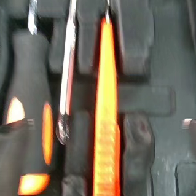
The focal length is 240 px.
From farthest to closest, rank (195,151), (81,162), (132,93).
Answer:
(132,93) > (81,162) > (195,151)

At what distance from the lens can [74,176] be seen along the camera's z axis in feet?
0.382

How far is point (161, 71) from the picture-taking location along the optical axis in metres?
0.149

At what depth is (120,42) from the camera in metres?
0.134

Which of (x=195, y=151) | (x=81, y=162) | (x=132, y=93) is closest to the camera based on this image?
(x=195, y=151)

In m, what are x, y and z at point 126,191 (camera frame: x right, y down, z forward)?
(0.013, 0.044, 0.112)

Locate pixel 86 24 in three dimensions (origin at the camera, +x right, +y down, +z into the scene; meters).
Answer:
(-0.006, -0.041, 0.138)

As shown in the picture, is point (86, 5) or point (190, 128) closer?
point (190, 128)

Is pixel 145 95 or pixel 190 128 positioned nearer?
pixel 190 128

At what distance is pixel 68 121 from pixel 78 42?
4.5 cm

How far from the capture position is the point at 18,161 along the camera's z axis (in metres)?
0.083

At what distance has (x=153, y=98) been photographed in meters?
0.144

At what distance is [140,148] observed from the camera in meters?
0.118

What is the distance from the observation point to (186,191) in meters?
0.127

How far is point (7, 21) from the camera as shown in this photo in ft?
0.448

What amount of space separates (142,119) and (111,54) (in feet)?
0.126

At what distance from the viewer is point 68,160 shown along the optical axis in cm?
12.2

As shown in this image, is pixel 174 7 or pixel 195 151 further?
pixel 174 7

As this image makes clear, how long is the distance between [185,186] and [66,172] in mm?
64

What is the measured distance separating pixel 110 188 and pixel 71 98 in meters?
0.055

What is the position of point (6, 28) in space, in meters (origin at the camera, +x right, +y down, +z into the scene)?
(-0.050, -0.038, 0.135)

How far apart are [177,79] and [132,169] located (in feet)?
0.210

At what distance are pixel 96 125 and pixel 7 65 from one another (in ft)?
0.191
